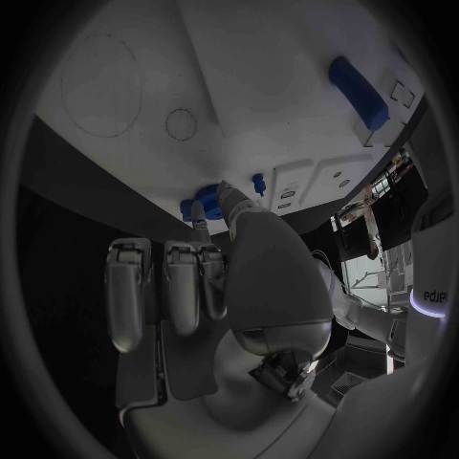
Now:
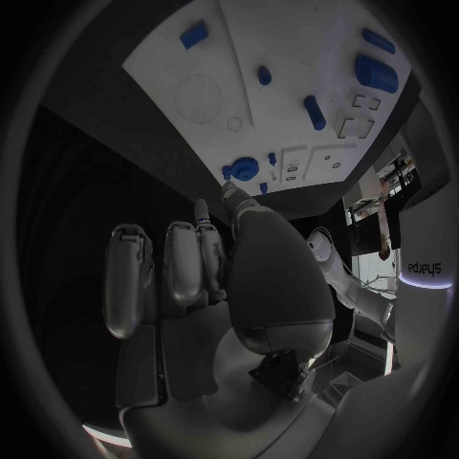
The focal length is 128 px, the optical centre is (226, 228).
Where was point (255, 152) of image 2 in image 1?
[234, 175]
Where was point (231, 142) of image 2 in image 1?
[185, 162]
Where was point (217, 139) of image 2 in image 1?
[158, 160]
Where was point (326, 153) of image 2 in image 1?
[337, 169]
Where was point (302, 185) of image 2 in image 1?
[296, 210]
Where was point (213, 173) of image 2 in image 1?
[170, 211]
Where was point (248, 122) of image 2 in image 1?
[210, 119]
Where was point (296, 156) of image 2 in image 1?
[296, 176]
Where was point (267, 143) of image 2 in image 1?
[250, 159]
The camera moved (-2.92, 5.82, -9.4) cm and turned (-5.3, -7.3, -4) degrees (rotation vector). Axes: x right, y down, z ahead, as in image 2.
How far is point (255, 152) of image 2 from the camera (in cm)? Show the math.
In image 1: (234, 175)
Lens distortion: too large to triangulate
Estimated depth ≈ 22.8 cm
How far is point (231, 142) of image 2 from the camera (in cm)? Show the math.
In image 1: (185, 162)
Lens distortion: too large to triangulate
Estimated depth ≈ 20.3 cm
